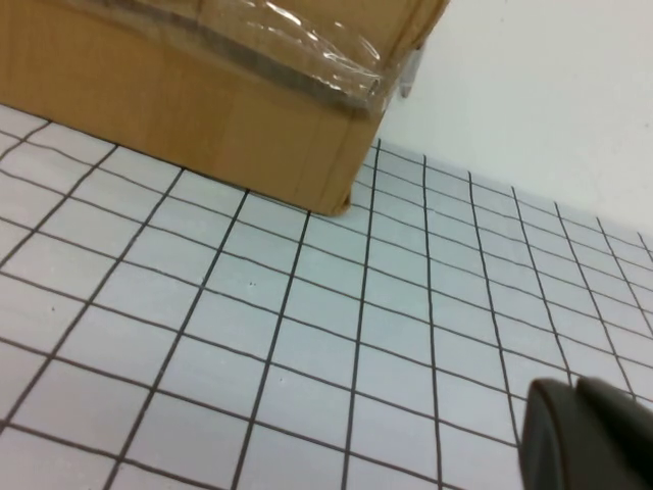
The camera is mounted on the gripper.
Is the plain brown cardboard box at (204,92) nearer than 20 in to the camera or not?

yes

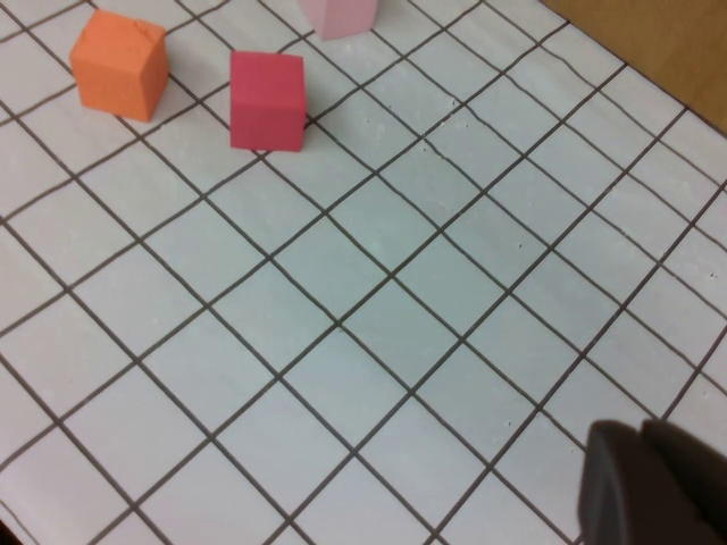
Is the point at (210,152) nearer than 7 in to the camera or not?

no

